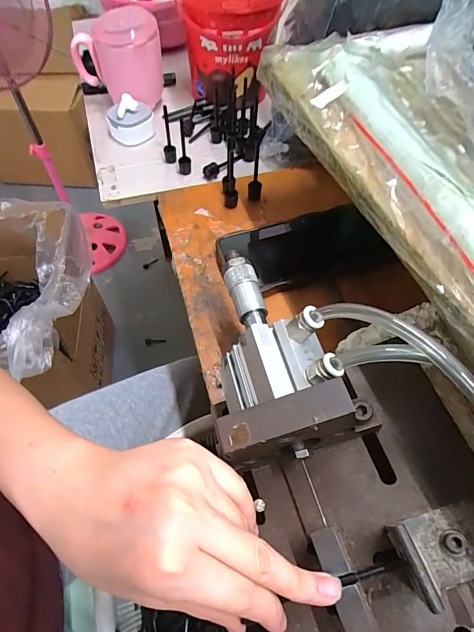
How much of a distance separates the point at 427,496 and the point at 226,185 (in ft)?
1.15

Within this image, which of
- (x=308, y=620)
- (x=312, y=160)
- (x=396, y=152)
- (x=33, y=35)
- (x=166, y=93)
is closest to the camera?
(x=308, y=620)

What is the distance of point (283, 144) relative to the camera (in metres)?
0.46

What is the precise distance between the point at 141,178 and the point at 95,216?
103.1 centimetres

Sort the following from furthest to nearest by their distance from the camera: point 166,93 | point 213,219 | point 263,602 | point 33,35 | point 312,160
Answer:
point 33,35, point 166,93, point 312,160, point 213,219, point 263,602

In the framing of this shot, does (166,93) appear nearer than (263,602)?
No

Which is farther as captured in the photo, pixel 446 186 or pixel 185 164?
pixel 185 164

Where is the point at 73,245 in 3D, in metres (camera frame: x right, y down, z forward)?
(-0.378, -0.157, 0.840)

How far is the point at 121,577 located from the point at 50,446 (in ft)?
0.28

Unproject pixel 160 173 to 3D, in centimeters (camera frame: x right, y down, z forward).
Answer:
(-9.6, -17.0, 46.3)

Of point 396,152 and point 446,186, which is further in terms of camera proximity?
point 396,152

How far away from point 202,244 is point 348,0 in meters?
0.25

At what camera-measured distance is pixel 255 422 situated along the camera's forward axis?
0.19 meters

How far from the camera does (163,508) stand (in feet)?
0.47

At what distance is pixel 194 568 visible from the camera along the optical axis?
13.8 centimetres

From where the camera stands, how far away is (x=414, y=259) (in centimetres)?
20.9

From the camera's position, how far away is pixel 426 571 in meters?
0.16

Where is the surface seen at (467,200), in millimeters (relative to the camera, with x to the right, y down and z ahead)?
(116, -57, 203)

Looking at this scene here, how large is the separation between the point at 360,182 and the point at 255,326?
11.2 centimetres

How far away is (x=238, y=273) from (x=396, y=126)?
0.14 metres

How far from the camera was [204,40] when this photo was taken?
0.47m

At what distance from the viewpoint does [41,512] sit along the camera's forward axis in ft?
0.55

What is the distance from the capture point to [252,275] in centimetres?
27.9
